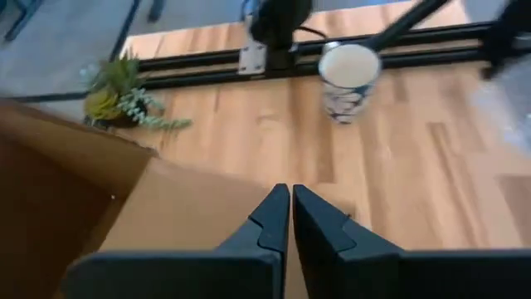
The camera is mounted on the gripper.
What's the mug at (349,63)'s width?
0.074 meters

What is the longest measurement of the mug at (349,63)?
0.112 meters

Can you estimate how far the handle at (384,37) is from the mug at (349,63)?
0.109 meters

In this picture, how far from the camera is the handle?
0.431 meters

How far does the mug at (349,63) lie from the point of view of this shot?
0.376 meters

